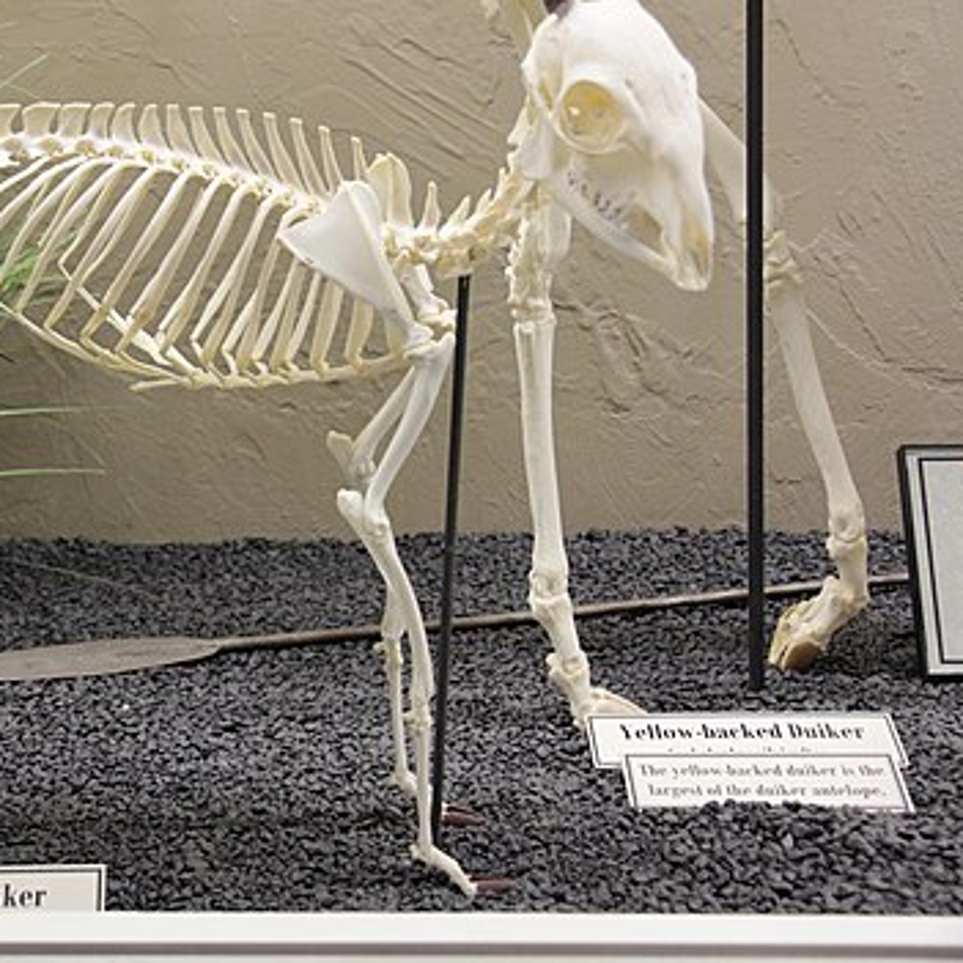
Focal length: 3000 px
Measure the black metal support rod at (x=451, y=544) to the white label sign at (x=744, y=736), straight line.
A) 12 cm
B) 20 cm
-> B
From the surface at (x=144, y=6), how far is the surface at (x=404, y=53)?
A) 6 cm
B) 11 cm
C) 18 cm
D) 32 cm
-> C
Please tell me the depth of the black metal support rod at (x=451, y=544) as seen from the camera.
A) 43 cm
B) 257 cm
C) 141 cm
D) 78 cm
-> C
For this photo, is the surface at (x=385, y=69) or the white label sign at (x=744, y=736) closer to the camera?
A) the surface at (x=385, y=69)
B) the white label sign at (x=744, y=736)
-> B
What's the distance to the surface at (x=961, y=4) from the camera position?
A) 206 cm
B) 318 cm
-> A
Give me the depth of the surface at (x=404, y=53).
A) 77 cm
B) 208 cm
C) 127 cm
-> B
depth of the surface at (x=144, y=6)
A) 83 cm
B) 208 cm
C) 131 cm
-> B
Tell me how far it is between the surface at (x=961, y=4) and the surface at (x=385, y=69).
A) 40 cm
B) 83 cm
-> A
